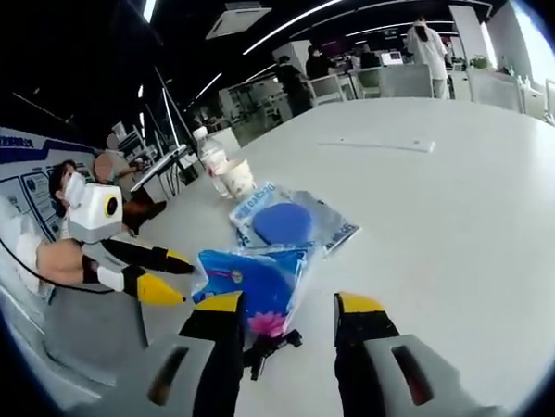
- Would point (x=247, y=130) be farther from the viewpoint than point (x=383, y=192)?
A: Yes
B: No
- A
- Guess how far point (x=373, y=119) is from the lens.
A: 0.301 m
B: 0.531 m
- B
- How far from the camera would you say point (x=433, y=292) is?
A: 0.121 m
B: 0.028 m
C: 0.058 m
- A
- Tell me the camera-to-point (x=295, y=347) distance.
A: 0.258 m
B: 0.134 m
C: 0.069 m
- B
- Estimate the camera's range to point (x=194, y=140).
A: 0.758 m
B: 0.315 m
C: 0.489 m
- A
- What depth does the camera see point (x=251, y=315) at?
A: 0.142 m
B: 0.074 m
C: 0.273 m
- A
